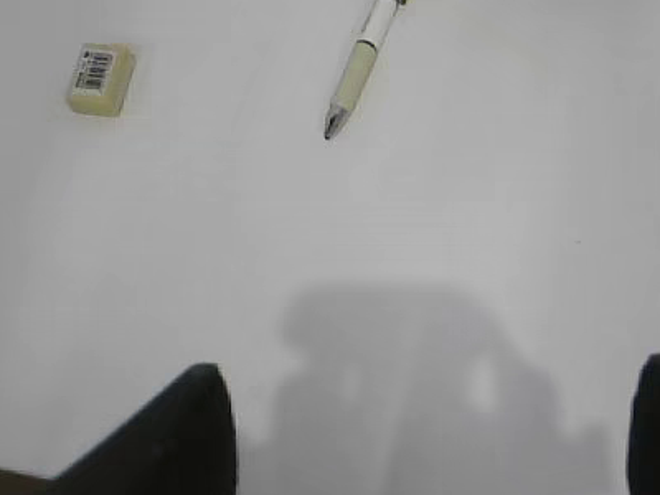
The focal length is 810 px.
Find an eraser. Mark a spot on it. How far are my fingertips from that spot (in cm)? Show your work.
Where the fingertips would meet: pixel (437, 420), depth ≈ 12.1 cm
Eraser: pixel (101, 78), depth ≈ 36.7 cm
Ahead = object depth − fingertip depth = 36.7 − 12.1 = 24.6 cm
Right of the fingertips ≈ -15.3 cm
Down from the fingertips ≈ -10.3 cm
Distance = √(ahead² + right² + down²) = √(24.6² + (-15.3)² + (-10.3)²) = 30.7 cm
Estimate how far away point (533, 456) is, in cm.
31.4
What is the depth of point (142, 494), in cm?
8.6
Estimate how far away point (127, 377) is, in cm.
32.1
